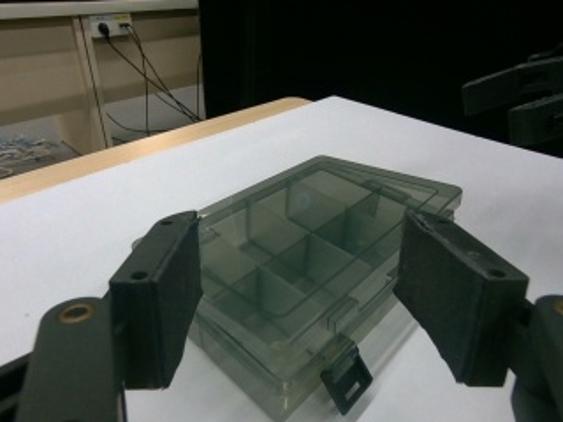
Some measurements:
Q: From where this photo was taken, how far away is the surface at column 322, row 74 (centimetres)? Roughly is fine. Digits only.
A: 124
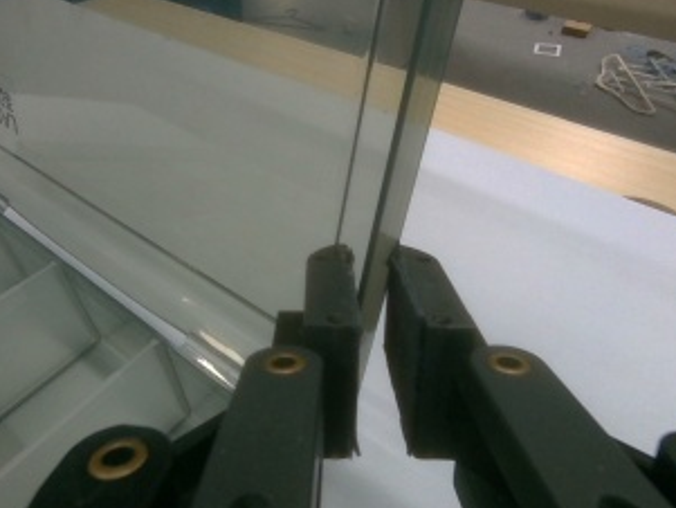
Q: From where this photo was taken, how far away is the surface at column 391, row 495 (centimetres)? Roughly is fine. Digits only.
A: 14
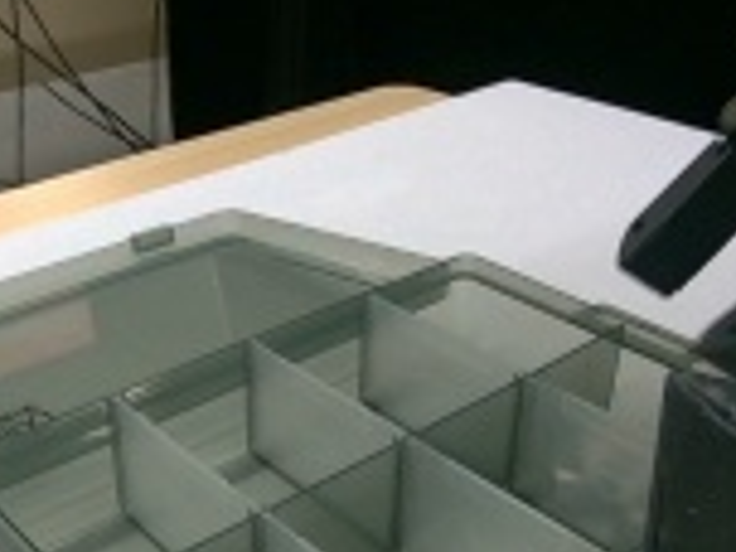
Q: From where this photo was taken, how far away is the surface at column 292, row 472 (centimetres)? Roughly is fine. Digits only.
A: 31
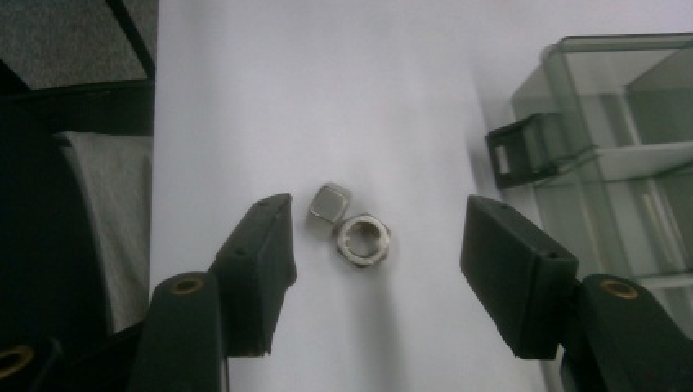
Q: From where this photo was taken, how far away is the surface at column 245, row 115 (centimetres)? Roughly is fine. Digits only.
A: 17
